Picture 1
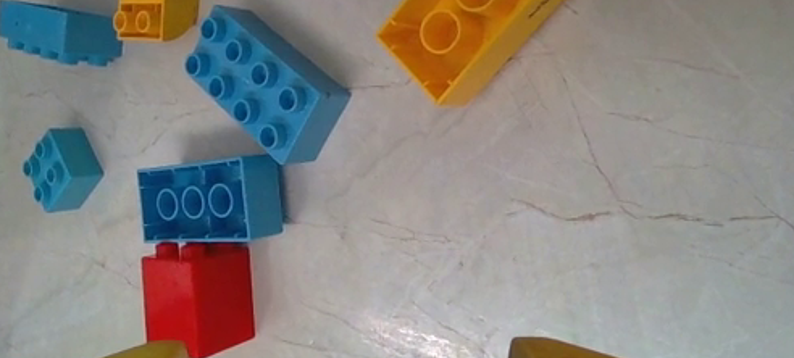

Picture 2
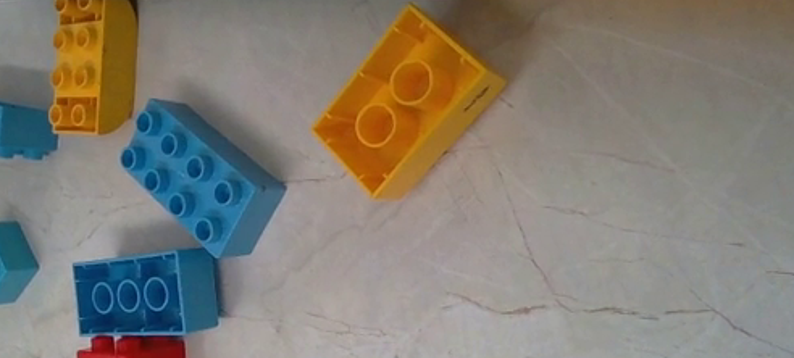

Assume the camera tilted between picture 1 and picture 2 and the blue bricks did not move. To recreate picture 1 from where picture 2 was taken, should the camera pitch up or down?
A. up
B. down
B. down
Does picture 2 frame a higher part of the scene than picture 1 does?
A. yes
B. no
A. yes
